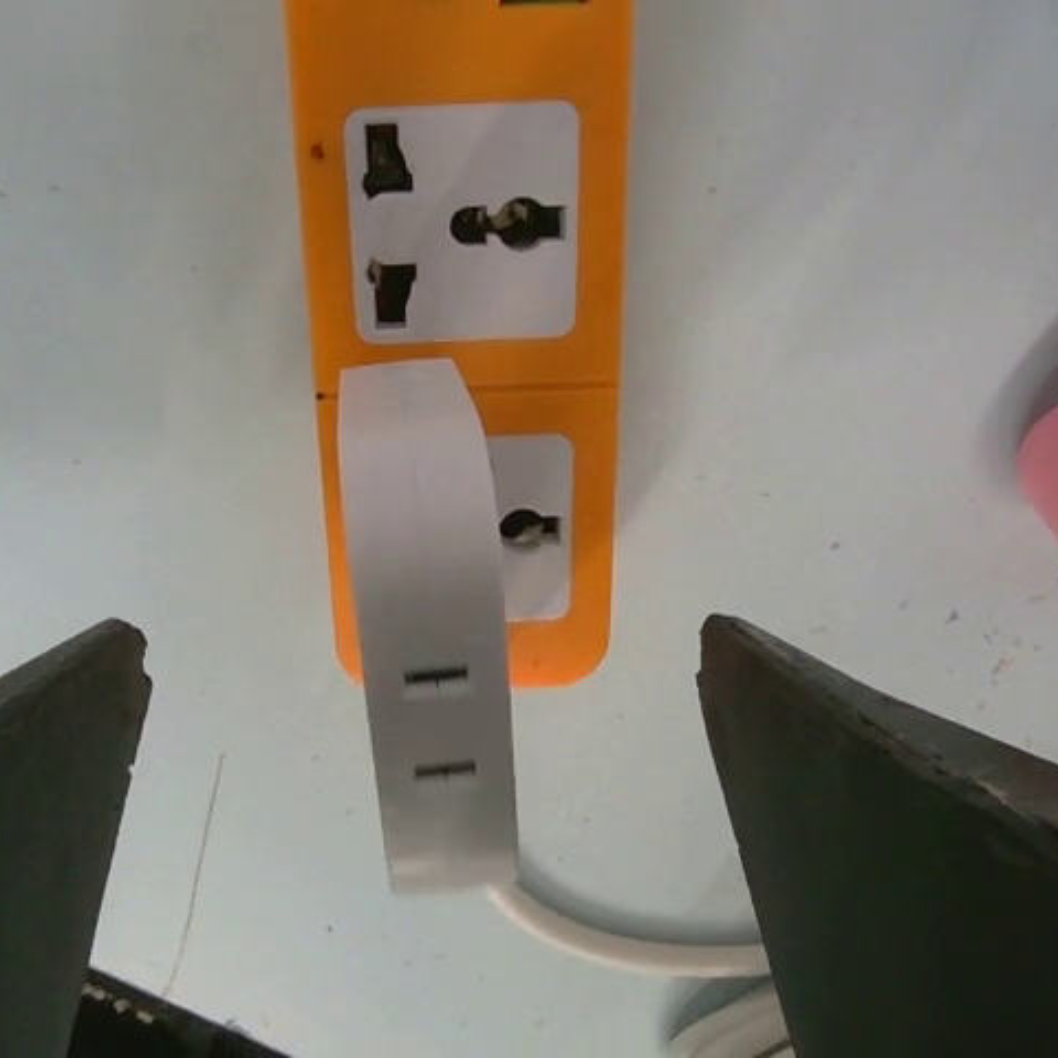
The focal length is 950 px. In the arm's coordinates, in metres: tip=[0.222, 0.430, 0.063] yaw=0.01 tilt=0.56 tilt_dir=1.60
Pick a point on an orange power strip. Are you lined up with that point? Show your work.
Orange power strip: at (459, 93)
Where the gripper would land: (420, 641)
Offset right in the picture ≈ 0.006 m
Offset up in the picture ≈ 0.080 m
Picture right, in the arm's axes = (cos(yaw), sin(yaw)) = (cos(0.01), sin(0.01)) = (1.000, 0.010)
Picture up, in the arm's axes = (-sin(yaw), cos(yaw)) = (-0.010, 1.000)
Move = offset right · picture right + offset up · picture up = 0.006 · (1.000, 0.010) + 0.080 · (-0.010, 1.000) = (0.005, 0.080) m
New position = tip + move = (0.222, 0.430) + (0.005, 0.080) = (0.227, 0.510) m
Length of the move = √(0.005² + 0.080²) = 0.080 m
Lined up (within 0.02 m)? 0.080 ≥ 0.02, so no
